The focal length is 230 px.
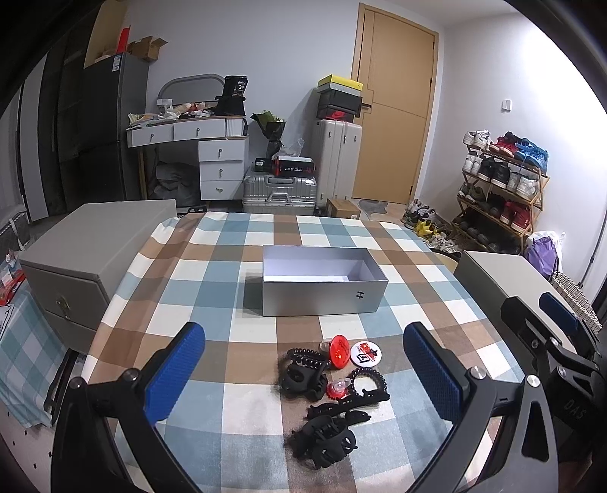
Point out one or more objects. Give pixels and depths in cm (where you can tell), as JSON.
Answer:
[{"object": "open silver box", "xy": [323, 281]}, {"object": "red badge", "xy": [338, 351], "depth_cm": 26.5}, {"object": "shoe rack", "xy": [501, 190]}, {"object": "white badge", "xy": [366, 354], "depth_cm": 28.1}, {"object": "grey drawer box", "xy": [91, 250]}]

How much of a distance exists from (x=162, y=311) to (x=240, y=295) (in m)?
0.130

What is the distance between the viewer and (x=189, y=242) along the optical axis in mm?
469

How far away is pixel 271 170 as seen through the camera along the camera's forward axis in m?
1.458

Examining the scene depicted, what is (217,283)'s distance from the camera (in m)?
0.377

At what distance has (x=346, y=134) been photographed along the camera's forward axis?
1.451 m

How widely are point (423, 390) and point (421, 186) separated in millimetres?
2502

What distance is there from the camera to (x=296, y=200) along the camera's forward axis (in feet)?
4.835

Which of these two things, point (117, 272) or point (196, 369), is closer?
point (196, 369)

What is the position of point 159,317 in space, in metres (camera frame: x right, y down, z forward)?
(-0.215, 0.086, 0.292)

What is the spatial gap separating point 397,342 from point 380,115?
86.59 inches

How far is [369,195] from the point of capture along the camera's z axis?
2289 mm

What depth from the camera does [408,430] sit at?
192mm

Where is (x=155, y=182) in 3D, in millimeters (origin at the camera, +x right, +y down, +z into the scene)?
(-1220, -631, 1566)

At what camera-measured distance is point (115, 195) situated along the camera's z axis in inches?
55.09

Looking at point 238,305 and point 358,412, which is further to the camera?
point 238,305

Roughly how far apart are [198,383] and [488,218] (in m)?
1.840

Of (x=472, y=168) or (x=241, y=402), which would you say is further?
(x=472, y=168)
